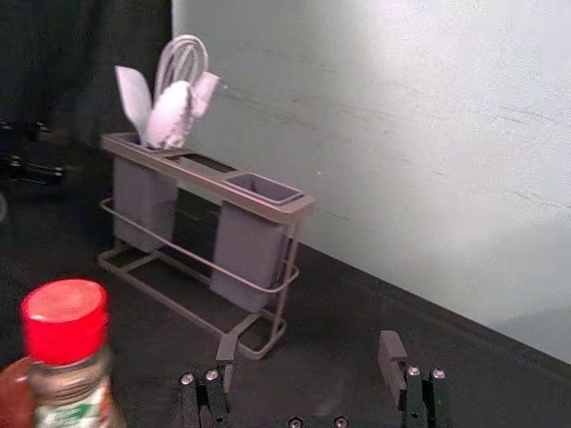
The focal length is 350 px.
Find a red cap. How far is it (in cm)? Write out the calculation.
Pixel: (64, 312)
Edges: (61, 280), (68, 363)
Size in the image = sqrt((68 - 61)**2 + (363 - 280)**2) = 83 px
True size ~ 3.6 cm
Depth = focal length * true size / size in the image = 350 * 3.6 / 83 = 15.2 cm
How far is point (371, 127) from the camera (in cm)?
79.1
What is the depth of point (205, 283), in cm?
44.3
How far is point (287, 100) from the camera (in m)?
0.874
